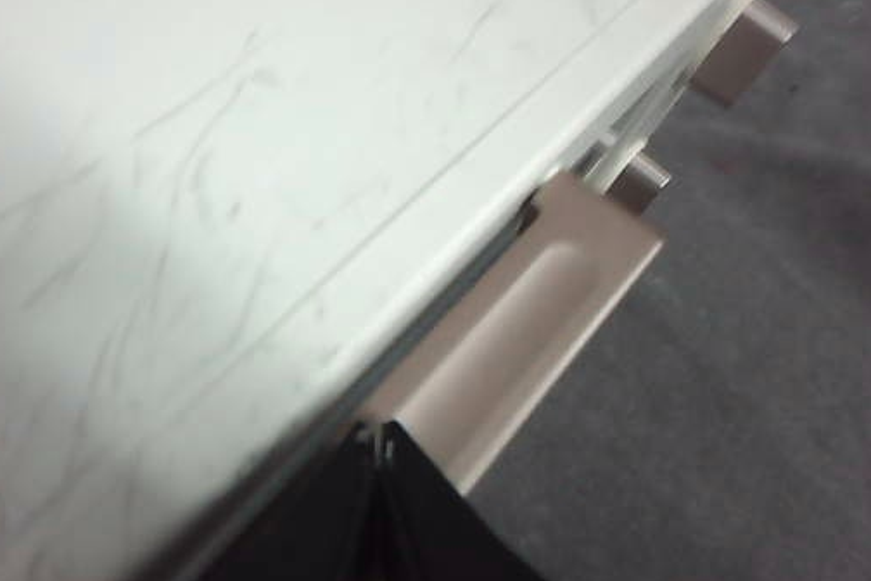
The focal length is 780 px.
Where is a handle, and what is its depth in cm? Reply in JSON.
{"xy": [538, 329], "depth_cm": 14.7}
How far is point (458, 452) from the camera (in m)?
0.132
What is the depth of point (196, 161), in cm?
13.8
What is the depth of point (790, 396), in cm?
37.1
